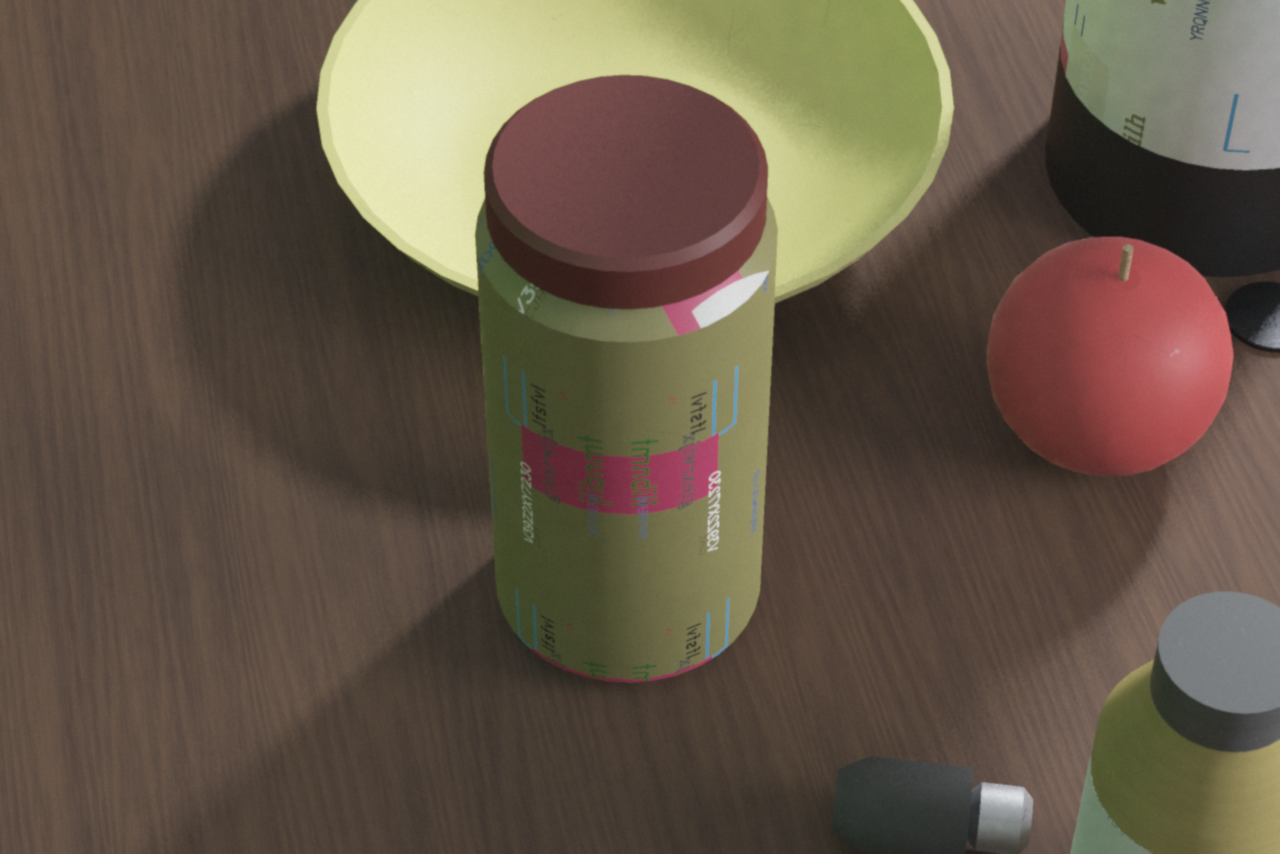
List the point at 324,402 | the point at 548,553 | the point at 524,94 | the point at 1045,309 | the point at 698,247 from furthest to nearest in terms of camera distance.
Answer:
1. the point at 524,94
2. the point at 324,402
3. the point at 1045,309
4. the point at 548,553
5. the point at 698,247

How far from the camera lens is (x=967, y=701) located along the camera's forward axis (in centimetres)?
67.8

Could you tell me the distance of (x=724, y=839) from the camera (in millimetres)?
652

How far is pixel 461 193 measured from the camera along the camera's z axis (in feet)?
2.580

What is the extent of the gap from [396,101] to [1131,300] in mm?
223

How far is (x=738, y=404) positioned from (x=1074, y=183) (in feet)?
0.653

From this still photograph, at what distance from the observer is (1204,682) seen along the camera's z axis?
1.814 ft

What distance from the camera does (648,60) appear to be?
82.5 cm

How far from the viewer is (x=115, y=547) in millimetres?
709

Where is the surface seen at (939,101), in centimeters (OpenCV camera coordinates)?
(8.1, -8.8, 76.9)

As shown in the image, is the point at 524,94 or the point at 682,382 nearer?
the point at 682,382

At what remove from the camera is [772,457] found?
729 millimetres

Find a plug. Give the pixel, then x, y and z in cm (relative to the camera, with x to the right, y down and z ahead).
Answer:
(927, 809), at (6.4, 8.5, 63.4)

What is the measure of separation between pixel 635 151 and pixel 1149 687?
0.501 feet

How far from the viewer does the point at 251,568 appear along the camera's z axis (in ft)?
2.313

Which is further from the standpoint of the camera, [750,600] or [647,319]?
[750,600]

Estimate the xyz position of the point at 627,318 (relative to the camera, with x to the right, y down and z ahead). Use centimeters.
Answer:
(-0.3, -2.2, 58.6)

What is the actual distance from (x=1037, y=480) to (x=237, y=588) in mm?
203
